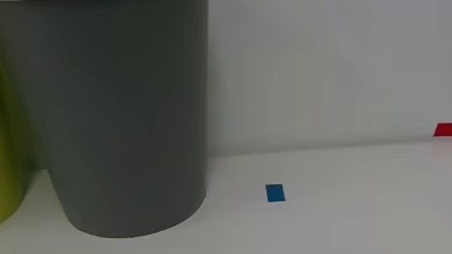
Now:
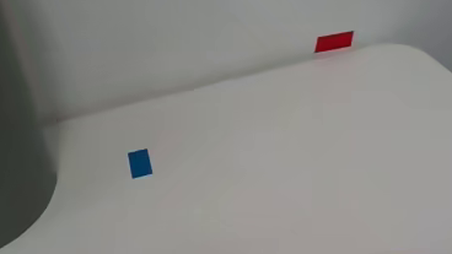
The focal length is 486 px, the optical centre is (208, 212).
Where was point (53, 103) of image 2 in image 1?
[208, 142]
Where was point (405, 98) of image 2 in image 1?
out of view
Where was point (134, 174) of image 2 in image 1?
[270, 199]
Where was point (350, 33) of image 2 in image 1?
out of view
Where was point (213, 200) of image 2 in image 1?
[336, 226]
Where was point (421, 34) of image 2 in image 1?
out of view
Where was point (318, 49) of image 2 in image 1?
[437, 134]
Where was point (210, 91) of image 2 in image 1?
[338, 152]
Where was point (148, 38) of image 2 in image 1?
[295, 102]
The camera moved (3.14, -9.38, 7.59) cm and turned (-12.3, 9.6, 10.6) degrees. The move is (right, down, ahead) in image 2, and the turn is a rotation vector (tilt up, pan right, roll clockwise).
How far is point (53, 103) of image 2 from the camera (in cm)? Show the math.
Match in image 1: (208, 142)
Lens distortion: small
Without the rotation = (208, 142) rotated by (12.3, -9.6, -10.6) degrees = (99, 38)
Shift in y = 38 − 103 = -65 px
Pixels from centre = 38 − 212 = -174 px
Depth = (focal length × move down − pixels from centre × move ahead) ÷ shift = (486 × (-9.38) − (-174) × 7.59) ÷ (-65) = (-4558.68 − (-1320.66)) ÷ (-65) = -3238.02 ÷ (-65) = 49.8 cm
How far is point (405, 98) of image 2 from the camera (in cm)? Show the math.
Match in image 1: out of view, so can't triangulate
Depth by eye ≈ 46.8 cm
